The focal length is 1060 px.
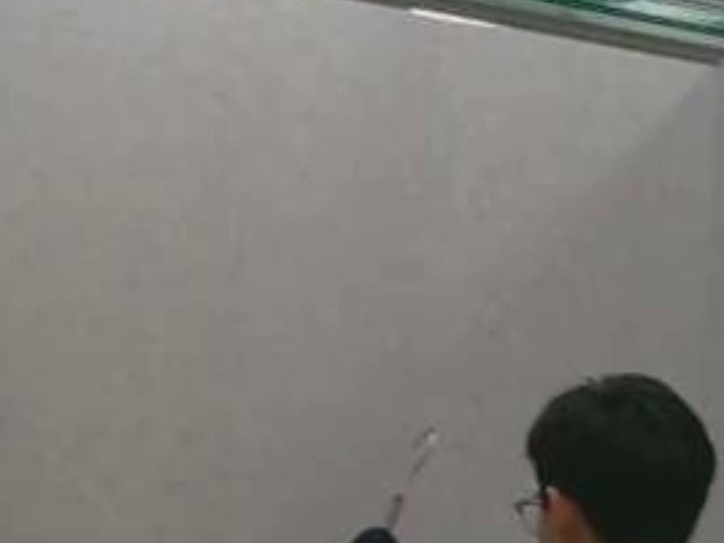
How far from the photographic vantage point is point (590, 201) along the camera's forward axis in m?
2.277

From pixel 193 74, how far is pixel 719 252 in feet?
3.768

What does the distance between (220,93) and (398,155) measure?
0.382 meters

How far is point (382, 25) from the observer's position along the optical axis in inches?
87.88

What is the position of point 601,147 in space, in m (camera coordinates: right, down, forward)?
(0.508, -0.262, 2.308)

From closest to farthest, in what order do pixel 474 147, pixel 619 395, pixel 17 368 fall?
pixel 619 395 < pixel 17 368 < pixel 474 147

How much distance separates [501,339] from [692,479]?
3.568 feet

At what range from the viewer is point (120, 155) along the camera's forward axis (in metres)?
2.080

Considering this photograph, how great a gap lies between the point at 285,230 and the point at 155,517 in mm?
612

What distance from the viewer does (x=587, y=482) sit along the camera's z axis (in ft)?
3.586

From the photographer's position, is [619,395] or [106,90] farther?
[106,90]

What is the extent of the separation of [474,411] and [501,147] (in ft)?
1.842

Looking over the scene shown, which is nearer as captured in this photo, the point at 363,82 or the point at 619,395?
the point at 619,395

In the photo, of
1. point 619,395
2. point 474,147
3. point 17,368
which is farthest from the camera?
point 474,147

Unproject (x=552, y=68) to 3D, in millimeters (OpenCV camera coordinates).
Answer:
(405, -430, 2324)

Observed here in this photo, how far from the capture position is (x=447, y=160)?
2.226 meters

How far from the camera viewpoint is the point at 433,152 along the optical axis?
87.51 inches

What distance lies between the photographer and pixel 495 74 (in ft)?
7.520

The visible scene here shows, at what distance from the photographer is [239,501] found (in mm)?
1983

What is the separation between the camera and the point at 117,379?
6.509 ft

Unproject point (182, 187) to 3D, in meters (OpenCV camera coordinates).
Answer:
(-0.353, -0.162, 2.092)

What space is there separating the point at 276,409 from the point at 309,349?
0.439 ft
